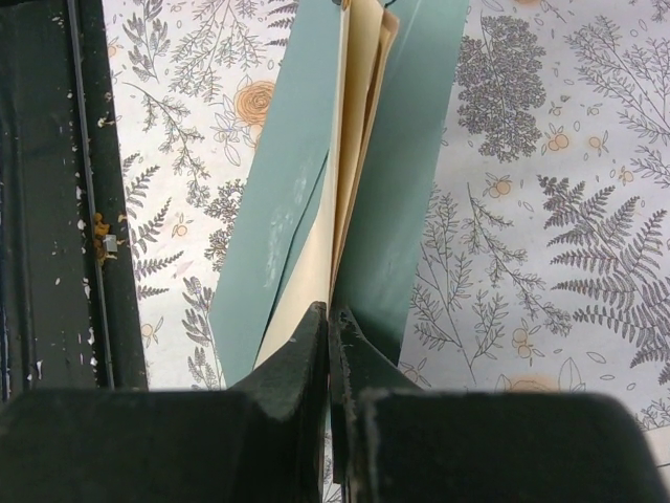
Camera distance of the point at (520, 144)?
1: 0.08 m
2: 0.04 m
3: 0.16 m
4: 0.34 m
4
What's the 3D distance the point at (113, 260) to the point at (484, 277)?
1: 0.26 m
2: 0.14 m
1
I want to know how far the point at (665, 29) is from the point at (186, 244).
1: 0.41 m
2: 0.22 m
1
